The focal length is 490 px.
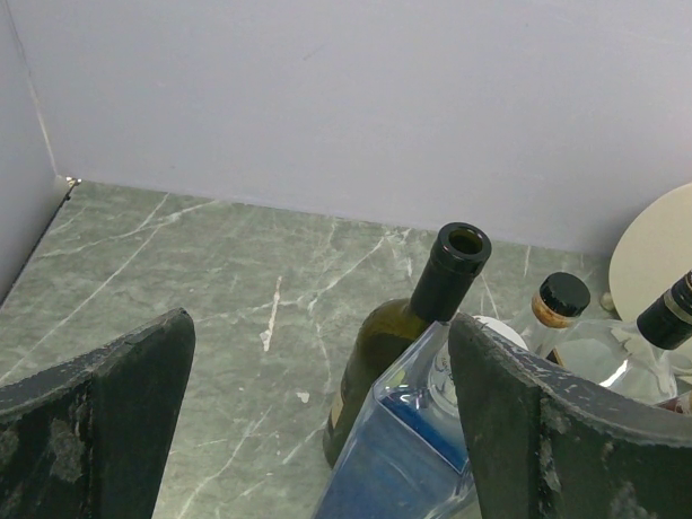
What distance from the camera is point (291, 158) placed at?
24.38 inches

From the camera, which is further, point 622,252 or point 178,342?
point 622,252

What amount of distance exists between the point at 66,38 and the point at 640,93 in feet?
2.10

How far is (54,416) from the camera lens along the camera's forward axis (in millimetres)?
72

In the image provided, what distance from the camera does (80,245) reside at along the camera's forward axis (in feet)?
1.87

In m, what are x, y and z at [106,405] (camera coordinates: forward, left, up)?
(0.089, 0.044, -0.027)

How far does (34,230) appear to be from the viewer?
60.1 centimetres

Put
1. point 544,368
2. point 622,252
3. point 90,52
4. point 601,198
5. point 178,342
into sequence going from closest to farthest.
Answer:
point 544,368
point 178,342
point 90,52
point 622,252
point 601,198

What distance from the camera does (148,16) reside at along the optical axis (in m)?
0.51

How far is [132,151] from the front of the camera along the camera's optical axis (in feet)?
2.03

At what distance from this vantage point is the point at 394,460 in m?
0.23

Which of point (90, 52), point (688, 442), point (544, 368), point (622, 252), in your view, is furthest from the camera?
point (622, 252)

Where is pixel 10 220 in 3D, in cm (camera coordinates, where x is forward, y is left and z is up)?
(55.0, 38.6, 4.5)

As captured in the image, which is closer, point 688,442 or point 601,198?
point 688,442

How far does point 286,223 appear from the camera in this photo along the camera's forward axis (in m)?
0.65

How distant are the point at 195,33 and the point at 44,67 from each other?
0.19 m

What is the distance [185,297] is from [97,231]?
5.87 inches

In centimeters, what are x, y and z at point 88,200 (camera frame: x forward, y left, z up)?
(62.0, 33.2, 7.6)

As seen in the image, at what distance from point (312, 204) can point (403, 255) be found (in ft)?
0.47

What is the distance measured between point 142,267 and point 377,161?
1.025 feet

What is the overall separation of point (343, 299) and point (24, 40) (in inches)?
18.06

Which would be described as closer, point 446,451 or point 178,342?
point 178,342

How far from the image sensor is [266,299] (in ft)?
1.85
